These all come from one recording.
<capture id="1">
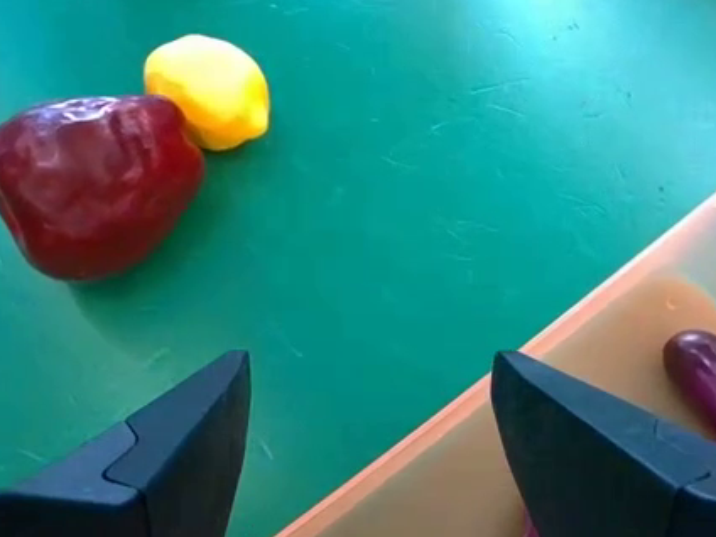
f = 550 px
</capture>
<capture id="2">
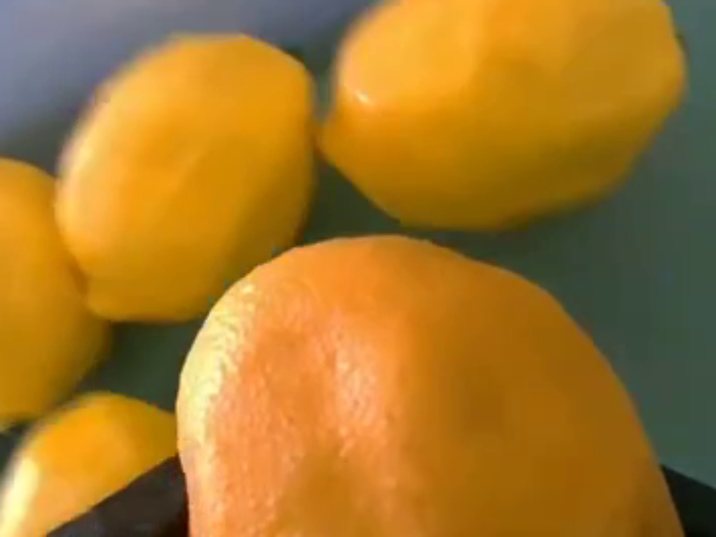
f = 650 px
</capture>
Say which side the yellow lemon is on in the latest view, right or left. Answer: Left.
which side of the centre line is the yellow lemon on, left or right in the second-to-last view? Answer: Left.
